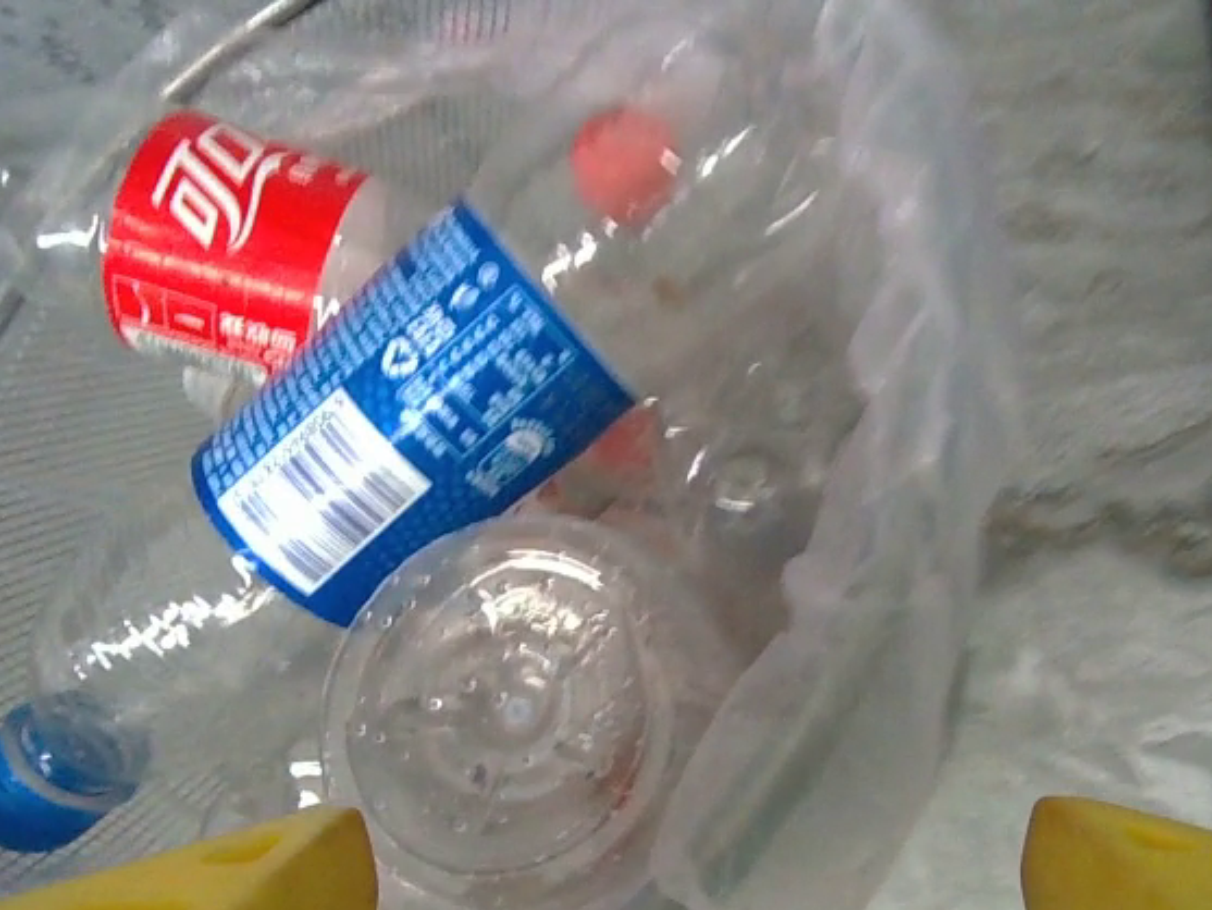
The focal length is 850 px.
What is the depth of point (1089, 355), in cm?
39.8
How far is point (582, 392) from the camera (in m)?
0.161
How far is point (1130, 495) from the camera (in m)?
0.370
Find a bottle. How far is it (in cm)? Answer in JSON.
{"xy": [216, 238], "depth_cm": 19.0}
